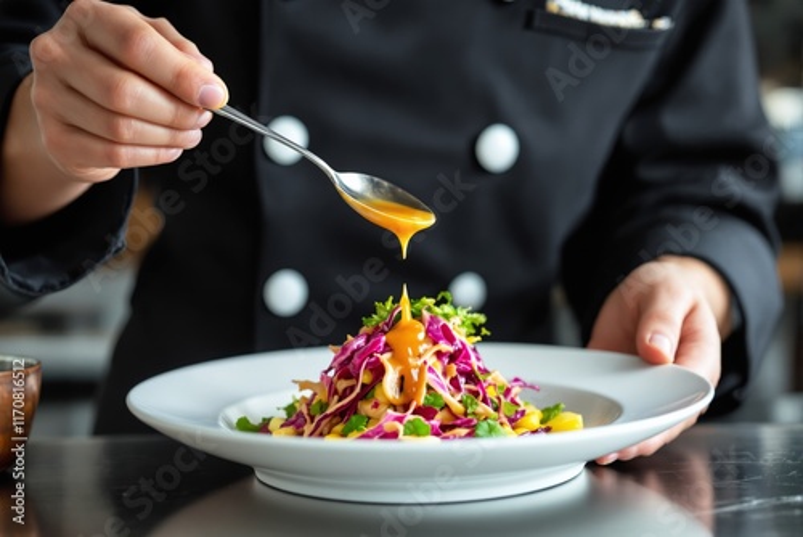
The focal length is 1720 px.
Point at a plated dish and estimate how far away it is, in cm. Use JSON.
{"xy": [416, 463], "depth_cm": 69.3}
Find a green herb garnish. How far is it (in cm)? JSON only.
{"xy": [437, 309], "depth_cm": 85.1}
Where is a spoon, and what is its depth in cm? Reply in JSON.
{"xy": [358, 188], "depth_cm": 88.0}
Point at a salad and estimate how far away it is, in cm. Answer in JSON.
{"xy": [413, 385], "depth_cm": 81.6}
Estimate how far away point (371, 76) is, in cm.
99.7
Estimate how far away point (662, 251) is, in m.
0.989
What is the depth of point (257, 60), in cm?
98.4
